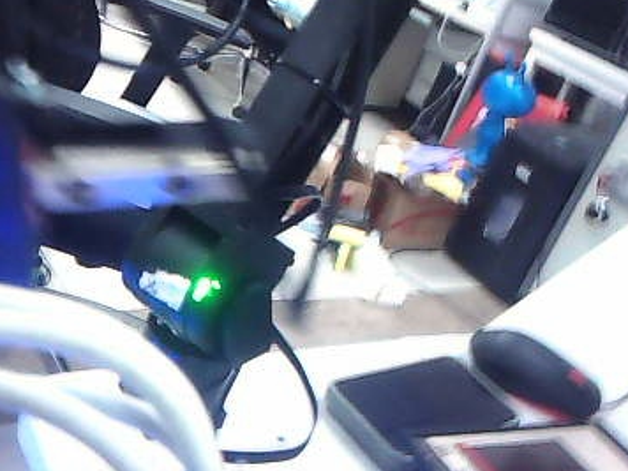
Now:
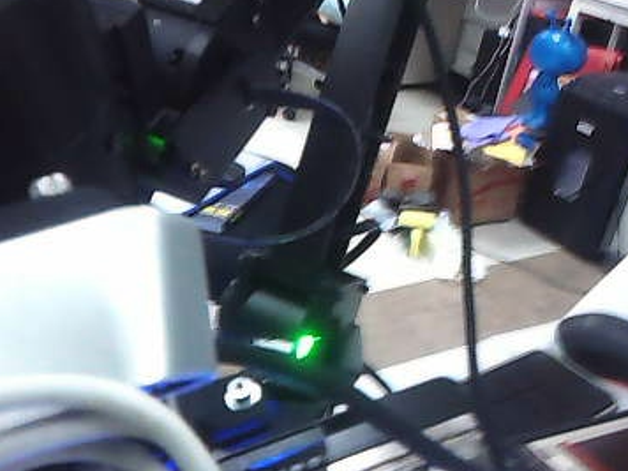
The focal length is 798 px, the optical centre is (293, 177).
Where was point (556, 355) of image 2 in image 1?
[466, 364]
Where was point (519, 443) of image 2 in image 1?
[417, 436]
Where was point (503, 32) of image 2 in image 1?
[459, 68]
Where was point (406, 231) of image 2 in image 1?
[335, 245]
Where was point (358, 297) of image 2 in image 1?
[278, 263]
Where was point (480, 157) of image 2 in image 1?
[418, 185]
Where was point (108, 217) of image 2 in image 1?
moved
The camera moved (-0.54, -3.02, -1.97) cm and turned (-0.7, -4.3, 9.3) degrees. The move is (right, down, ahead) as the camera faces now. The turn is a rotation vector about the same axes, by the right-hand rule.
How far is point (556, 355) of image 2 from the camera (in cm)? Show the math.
Match in image 1: (466, 364)
Lens distortion: small
Corrected for the turn = (466, 364) rotated by (0.7, 4.3, -9.3) degrees = (557, 322)
Parallax in y = 322 − 355 = -33 px
Pixels from centre = 322 − 177 = 145 px
Depth = (focal length × move down − pixels from centre × move ahead) ÷ parallax = (798 × (-3.02) − 145 × (-1.97)) ÷ (-33) = (-2409.96 − (-285.65)) ÷ (-33) = -2124.31 ÷ (-33) = 64.4 cm
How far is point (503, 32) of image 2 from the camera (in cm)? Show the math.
Match in image 1: (459, 68)
Lens distortion: small
Corrected for the turn = (459, 68) rotated by (0.7, 4.3, -9.3) degrees = (502, 25)
Parallax in y = 25 − 32 = -7 px, too small to triangulate
Depth ≈ 321.3 cm
